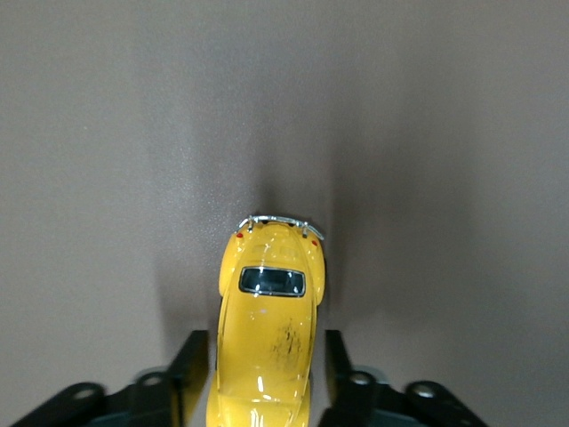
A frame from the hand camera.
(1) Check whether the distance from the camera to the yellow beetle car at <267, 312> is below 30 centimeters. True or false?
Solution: true
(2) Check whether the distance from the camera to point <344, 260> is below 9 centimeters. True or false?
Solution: false
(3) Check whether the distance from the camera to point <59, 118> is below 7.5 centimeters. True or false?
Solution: false
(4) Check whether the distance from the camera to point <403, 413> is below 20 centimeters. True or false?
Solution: true
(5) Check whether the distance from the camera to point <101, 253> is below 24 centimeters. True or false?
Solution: true
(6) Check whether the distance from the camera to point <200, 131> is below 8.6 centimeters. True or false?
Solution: false
